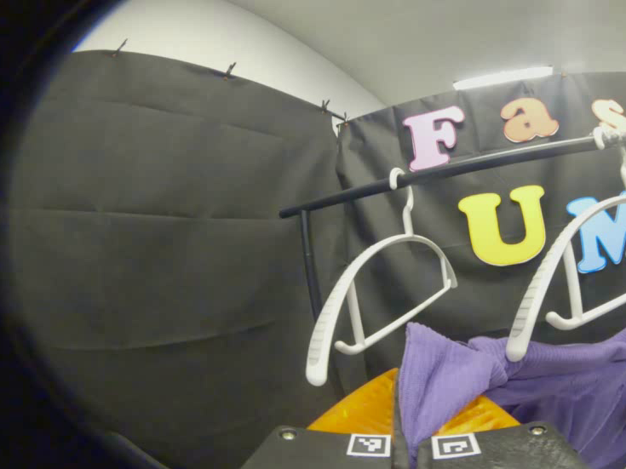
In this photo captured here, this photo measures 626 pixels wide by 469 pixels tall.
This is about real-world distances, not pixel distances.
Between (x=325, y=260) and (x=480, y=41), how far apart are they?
247.7cm

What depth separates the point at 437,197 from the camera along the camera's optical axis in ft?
3.208

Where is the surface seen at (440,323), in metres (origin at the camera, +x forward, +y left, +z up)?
(0.839, -0.429, -0.370)

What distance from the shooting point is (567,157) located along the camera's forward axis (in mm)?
610

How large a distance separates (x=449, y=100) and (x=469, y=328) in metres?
1.128

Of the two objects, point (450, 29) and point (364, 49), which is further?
point (364, 49)

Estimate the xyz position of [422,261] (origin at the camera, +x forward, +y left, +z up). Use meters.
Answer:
(0.941, -0.401, -0.118)

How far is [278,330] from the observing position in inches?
36.52

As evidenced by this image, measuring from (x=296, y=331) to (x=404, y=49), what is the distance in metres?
2.657

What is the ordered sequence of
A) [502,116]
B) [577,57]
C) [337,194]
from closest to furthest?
[337,194] < [502,116] < [577,57]

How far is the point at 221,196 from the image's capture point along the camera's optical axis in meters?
0.928

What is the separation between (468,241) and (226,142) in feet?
3.339

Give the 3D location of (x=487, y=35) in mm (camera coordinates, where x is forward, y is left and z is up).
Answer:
(1373, -1281, 2008)

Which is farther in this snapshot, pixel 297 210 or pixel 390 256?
pixel 390 256

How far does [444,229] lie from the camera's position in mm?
944

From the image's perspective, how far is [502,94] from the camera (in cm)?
81.9

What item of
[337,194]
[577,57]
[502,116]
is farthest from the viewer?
[577,57]

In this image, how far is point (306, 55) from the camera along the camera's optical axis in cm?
187.5

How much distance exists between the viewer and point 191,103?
0.884 meters

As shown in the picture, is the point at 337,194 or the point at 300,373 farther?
the point at 300,373

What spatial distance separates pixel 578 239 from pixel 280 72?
6.771 ft

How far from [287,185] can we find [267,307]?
0.560 m

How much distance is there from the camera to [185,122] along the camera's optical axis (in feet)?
2.834
